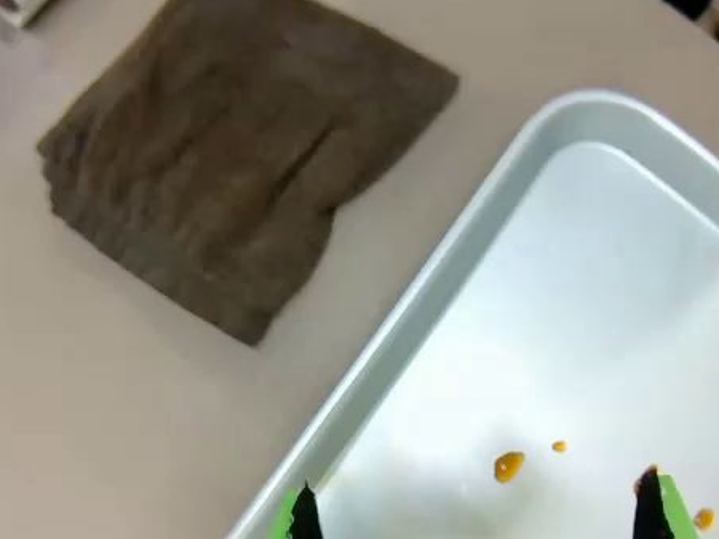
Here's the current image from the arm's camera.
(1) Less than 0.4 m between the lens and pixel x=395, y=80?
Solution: Yes
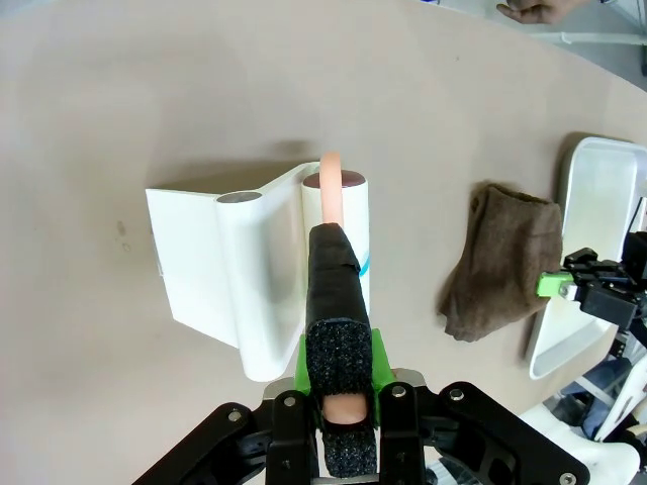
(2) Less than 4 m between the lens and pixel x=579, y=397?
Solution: Yes
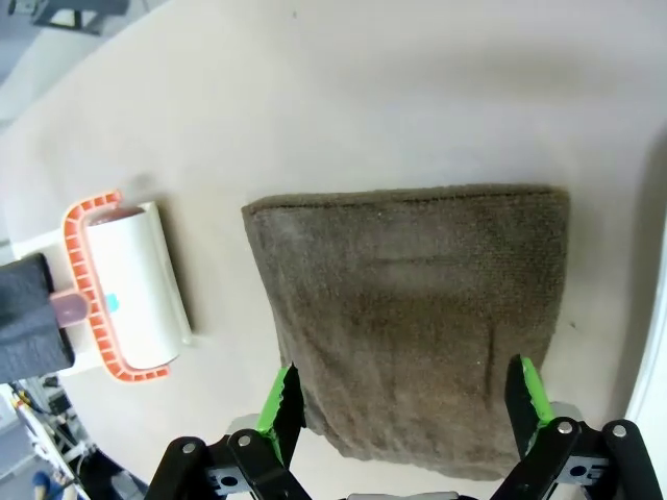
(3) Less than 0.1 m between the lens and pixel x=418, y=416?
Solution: No
